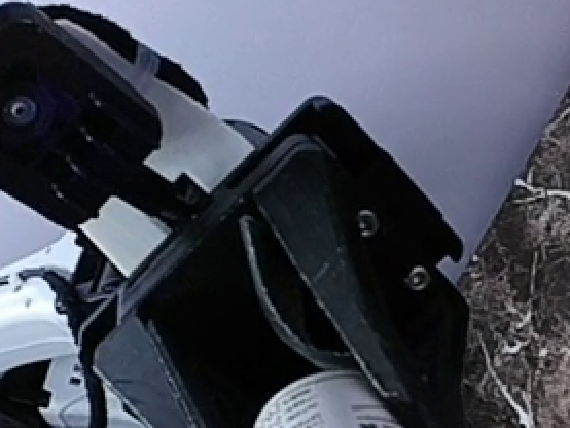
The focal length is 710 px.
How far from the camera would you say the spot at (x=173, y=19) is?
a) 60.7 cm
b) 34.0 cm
a
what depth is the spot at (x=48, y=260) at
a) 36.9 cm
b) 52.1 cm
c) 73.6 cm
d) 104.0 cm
a
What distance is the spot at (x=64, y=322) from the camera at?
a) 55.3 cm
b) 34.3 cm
b
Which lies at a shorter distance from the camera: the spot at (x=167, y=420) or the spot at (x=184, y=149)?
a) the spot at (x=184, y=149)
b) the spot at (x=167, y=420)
b
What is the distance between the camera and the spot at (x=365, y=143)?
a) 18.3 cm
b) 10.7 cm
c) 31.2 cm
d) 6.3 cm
a
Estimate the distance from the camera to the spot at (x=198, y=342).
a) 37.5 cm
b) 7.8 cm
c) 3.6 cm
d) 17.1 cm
d
